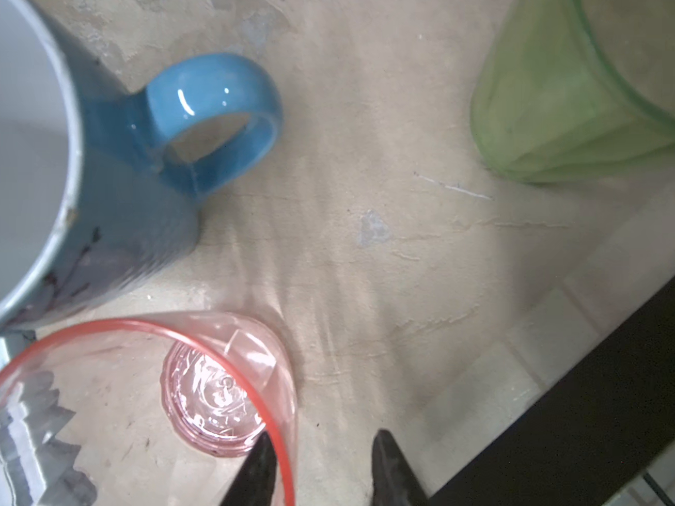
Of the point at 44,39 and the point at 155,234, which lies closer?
the point at 44,39

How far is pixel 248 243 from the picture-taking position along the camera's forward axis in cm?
17.4

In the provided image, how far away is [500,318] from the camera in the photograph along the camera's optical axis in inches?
6.90

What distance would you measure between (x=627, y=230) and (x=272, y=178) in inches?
7.00

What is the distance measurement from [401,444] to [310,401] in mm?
49

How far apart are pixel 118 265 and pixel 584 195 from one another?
20.3cm

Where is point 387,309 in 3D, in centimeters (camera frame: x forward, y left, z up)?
(17.4, -2.4, -2.6)

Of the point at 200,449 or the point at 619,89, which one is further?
the point at 200,449

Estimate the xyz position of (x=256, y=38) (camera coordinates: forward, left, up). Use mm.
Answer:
(177, 42, 102)

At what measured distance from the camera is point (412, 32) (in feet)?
0.587

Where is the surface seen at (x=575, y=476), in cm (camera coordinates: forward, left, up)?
(11.1, -7.4, -6.6)

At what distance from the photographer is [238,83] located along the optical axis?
0.302 ft

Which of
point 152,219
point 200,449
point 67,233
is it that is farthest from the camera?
point 200,449

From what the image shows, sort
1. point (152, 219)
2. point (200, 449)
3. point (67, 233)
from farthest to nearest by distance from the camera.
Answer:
point (200, 449) → point (152, 219) → point (67, 233)

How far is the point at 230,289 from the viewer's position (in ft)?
0.566

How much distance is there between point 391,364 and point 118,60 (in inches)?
7.89

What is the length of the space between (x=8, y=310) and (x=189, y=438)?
0.121 m

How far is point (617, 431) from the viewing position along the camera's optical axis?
0.114m

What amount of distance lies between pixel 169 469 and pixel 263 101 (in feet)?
0.519

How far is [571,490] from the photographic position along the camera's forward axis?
4.25 inches

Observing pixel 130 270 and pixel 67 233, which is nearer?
pixel 67 233

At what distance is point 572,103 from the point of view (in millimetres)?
102

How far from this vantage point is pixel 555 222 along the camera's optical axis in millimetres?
177
